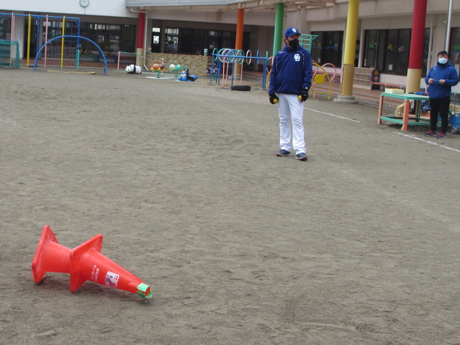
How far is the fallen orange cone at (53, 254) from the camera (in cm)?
443.0
